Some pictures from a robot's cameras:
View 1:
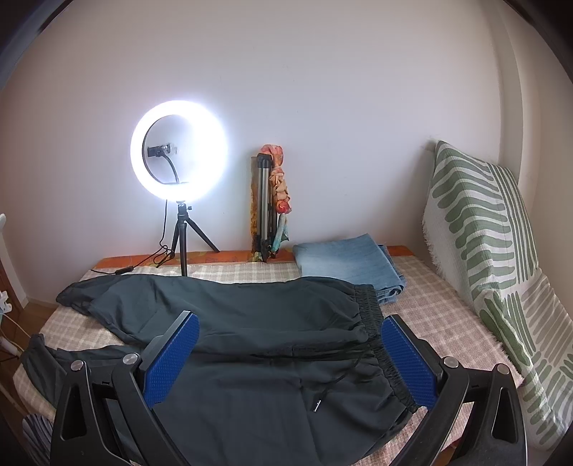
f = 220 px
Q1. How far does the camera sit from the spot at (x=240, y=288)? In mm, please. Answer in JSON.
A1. {"answer_mm": 507}

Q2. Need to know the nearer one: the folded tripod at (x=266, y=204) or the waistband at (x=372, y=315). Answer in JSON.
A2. {"answer": "waistband"}

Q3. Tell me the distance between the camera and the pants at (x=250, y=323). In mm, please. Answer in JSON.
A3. {"answer_mm": 415}

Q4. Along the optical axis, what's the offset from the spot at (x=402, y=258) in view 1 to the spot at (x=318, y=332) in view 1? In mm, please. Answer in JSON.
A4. {"answer_mm": -293}

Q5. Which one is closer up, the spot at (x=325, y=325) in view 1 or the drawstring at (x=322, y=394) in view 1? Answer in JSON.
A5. {"answer": "drawstring at (x=322, y=394) in view 1"}

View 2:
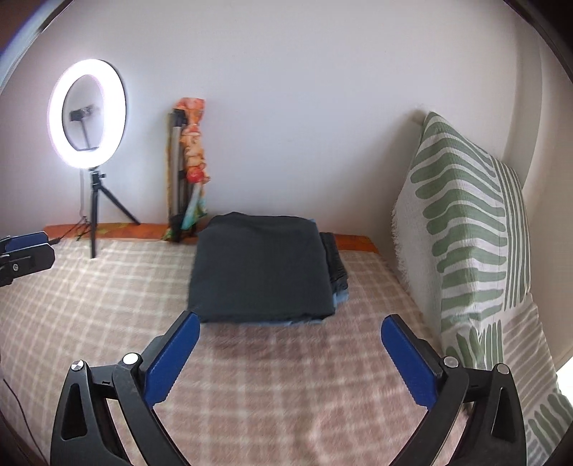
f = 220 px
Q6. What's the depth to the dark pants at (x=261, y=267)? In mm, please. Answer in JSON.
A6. {"answer_mm": 350}

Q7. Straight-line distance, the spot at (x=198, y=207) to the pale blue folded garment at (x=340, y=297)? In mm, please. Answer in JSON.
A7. {"answer_mm": 355}

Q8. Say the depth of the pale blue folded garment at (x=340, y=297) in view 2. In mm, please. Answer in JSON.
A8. {"answer_mm": 395}

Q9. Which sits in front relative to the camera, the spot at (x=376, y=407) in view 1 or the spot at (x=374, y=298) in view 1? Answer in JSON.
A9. {"answer": "spot at (x=376, y=407) in view 1"}

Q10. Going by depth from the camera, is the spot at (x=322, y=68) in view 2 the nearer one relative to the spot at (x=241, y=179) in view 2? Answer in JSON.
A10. {"answer": true}

